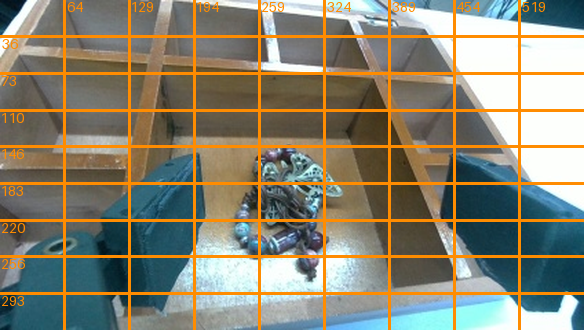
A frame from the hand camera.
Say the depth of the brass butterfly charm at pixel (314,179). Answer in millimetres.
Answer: 177mm
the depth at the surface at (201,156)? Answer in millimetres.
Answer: 184mm
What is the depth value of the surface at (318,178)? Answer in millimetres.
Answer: 178mm
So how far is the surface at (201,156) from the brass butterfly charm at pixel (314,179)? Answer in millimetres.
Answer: 71mm
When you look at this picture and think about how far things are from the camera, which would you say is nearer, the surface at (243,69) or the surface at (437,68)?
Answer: The surface at (243,69)
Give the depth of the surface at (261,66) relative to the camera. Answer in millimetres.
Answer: 166mm
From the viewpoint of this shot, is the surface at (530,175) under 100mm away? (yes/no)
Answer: No
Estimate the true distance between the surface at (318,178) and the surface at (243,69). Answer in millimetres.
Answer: 75mm
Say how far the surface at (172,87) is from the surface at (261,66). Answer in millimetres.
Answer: 50mm
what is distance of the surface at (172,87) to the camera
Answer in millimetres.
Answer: 166mm
